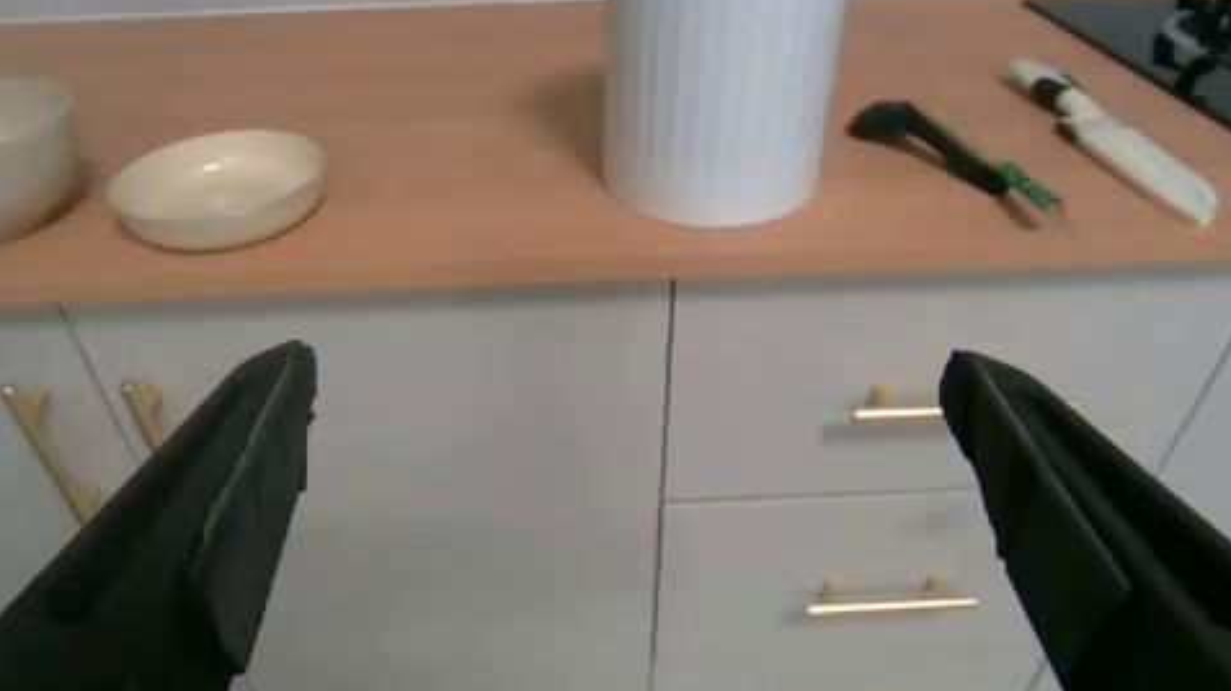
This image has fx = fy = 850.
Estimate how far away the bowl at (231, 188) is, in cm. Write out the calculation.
Actual size ≈ 12.8 cm
Opposite edges: (117, 212), (324, 170)
Size in pixels = sqrt((324 - 117)^2 + (212 - 170)^2) = 211 px
Depth = focal length * actual size / size in pixels = 850 * 12.8 / 211 = 51.6 cm
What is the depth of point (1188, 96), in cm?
67.9
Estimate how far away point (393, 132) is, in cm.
63.2
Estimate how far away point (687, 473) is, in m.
0.647
